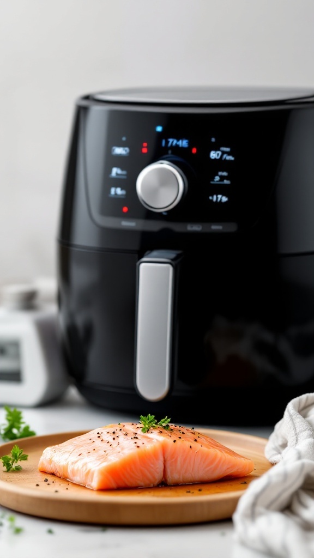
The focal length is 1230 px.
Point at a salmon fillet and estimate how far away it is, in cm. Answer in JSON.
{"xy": [142, 458], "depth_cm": 96.8}
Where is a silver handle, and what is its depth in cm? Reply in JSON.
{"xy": [155, 324], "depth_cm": 114.9}
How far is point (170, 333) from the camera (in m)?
1.15
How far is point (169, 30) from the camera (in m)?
1.52
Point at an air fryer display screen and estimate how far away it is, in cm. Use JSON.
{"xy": [197, 153], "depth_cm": 114.7}
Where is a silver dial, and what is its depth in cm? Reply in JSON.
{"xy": [161, 186], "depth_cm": 114.7}
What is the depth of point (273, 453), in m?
1.05
